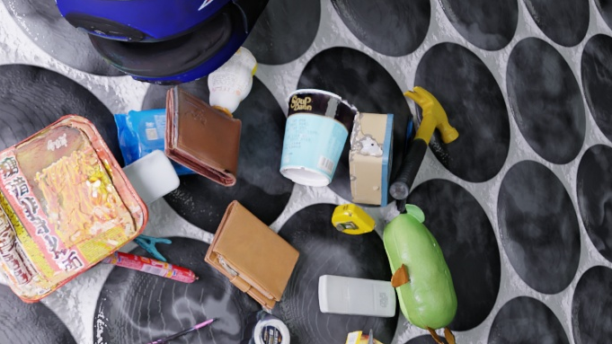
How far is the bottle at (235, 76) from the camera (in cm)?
117.7
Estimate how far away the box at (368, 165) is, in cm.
127.0
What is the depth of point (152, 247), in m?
1.08
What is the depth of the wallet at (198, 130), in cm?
108.5
